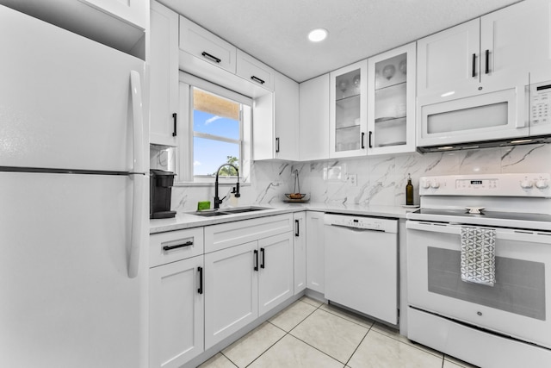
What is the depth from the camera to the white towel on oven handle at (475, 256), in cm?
138.9
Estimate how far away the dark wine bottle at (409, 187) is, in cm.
220.7
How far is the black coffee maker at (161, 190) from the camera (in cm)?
153.5
